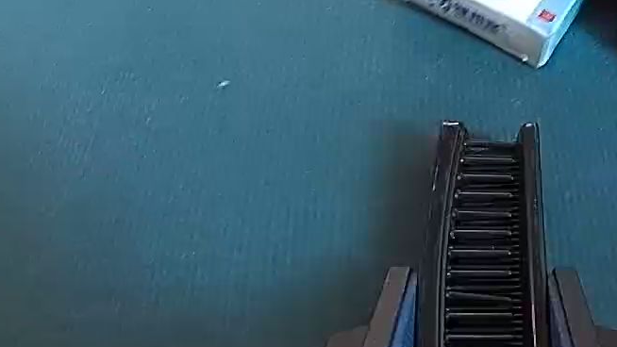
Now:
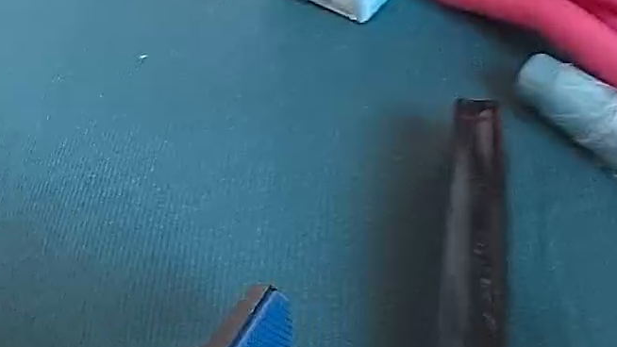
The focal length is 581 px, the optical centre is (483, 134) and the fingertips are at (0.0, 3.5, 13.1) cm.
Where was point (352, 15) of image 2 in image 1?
[525, 56]
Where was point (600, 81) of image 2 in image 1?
out of view
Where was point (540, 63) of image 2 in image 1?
out of view
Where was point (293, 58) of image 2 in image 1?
[451, 103]
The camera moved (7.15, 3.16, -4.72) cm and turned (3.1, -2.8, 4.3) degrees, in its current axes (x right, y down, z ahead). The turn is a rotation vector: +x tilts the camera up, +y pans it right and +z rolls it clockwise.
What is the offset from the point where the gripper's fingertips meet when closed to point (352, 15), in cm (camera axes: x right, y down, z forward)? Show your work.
Match in image 1: (525, 56)
Lens distortion: small
Corrected for the turn = (525, 56) rotated by (-3.1, 2.8, -4.3) degrees = (549, 84)
Disparity in x = 549 - 352 = 197 px
Pixels from centre = 549 - 483 = 66 px
Depth = (focal length * move right - pixels from centre * move ahead) / disparity = (581 * 7.15 - 66 * (-4.72)) / 197 = (4154.15 - (-311.52)) / 197 = 4465.67 / 197 = 22.7 cm
Right of the camera ~ -5.3 cm
Down from the camera ~ -4.8 cm
From the fingertips = (right, down, depth) - fingertips = (-5.3, -4.8, 22.7) - (0.0, 3.5, 13.1) = (-5.3, -8.3, 9.6) cm
Between the fingers? no
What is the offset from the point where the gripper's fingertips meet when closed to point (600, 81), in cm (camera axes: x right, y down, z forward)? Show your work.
Match in image 1: out of view, so can't triangulate
Depth ~ 18.7 cm
Right of the camera = (x - centre x) * depth / focal length = (600 - 483) * 18.7 / 581 = 3.8 cm
Down from the camera = (y - centre y) * depth / focal length = (81 - 134) * 18.7 / 581 = -1.7 cm
From the fingertips = (right, down, depth) - fingertips = (3.8, -1.7, 18.7) - (0.0, 3.5, 13.1) = (3.8, -5.2, 5.6) cm
Between the fingers? no
